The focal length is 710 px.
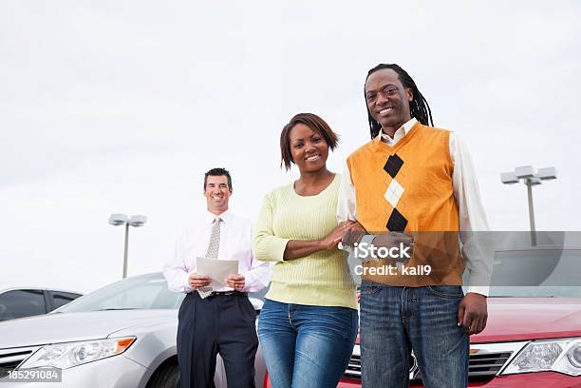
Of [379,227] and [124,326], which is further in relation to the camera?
[124,326]

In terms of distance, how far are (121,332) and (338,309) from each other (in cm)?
218

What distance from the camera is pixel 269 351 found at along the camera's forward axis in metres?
3.19

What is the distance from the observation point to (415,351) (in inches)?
97.9

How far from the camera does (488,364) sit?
3.36 meters

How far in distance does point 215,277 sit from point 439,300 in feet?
7.21

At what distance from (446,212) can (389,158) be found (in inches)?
12.0

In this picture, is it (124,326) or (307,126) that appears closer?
(307,126)

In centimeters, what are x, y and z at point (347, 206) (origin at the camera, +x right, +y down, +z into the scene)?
(23, 5, 282)

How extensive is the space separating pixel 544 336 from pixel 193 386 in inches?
83.7

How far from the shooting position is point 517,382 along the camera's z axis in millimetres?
3229

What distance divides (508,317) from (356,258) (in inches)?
51.9

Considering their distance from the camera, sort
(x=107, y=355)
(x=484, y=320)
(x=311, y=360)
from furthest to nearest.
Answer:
(x=107, y=355) → (x=311, y=360) → (x=484, y=320)

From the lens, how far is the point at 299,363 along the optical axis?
305 centimetres

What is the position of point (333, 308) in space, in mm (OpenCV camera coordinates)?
(192, 508, 3158)

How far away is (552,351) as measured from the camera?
3.29 m

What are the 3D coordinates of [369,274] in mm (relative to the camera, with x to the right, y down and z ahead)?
(287, 291, 2578)

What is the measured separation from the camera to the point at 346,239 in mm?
2688

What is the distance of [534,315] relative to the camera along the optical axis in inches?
142

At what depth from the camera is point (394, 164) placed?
2.58 metres

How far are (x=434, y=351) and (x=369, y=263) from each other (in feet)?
1.25

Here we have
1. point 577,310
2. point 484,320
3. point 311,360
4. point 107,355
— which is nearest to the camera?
point 484,320
